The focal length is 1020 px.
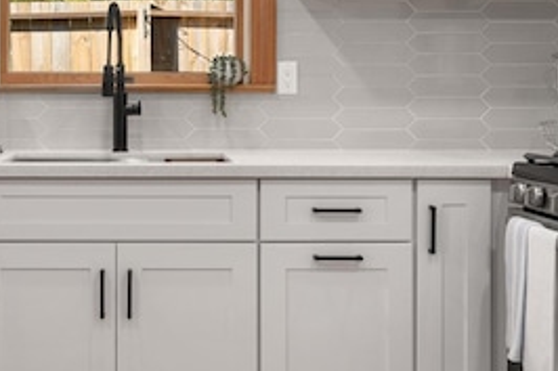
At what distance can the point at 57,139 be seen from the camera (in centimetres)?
366

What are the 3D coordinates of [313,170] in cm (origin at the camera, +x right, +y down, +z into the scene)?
(10, -5, 315)

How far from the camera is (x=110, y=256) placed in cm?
308

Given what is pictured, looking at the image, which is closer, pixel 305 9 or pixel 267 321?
pixel 267 321

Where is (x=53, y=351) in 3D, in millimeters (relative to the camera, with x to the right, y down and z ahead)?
(-683, 503, 3084)

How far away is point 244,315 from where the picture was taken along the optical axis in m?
3.15

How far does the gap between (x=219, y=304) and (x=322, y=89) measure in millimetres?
1008

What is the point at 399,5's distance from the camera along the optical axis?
3762 mm

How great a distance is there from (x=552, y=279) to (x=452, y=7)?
4.67ft

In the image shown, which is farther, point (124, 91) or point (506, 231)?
point (124, 91)

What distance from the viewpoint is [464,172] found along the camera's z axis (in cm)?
320

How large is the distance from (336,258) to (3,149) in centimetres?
130

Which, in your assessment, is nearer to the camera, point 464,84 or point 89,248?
point 89,248

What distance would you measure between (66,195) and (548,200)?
1.36 m

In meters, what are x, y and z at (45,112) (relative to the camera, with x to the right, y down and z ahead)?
(-0.85, -0.27, 3.66)

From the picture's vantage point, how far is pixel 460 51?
3.80m

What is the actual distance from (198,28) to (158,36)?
15cm

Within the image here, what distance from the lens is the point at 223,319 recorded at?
3146 millimetres

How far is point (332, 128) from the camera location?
3784mm

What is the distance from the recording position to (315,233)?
125 inches

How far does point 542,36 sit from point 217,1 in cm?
118
